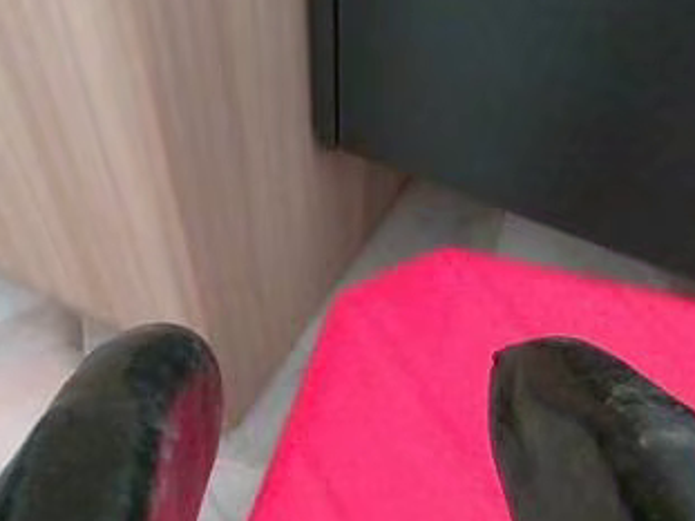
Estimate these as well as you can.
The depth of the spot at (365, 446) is 310 mm.
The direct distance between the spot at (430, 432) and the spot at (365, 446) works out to 23 mm.
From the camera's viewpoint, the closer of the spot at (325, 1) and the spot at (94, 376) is the spot at (94, 376).
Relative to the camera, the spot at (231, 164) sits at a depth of 609 mm.
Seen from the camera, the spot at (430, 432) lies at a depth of 312 mm.
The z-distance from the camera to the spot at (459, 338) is 338 mm.
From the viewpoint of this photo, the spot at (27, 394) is 830 mm away.
